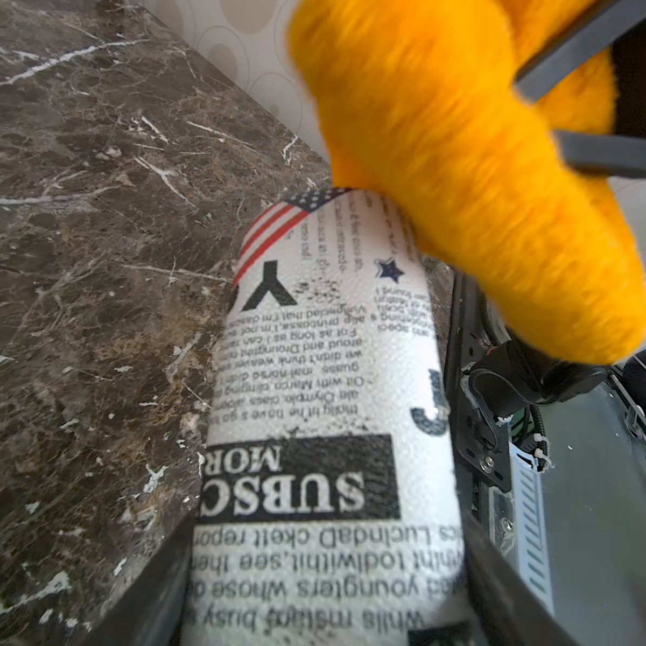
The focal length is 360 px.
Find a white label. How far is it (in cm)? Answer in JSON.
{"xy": [330, 550], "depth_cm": 6.9}
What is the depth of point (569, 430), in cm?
48.8
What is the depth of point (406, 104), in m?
0.069
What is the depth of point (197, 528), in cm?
7.7
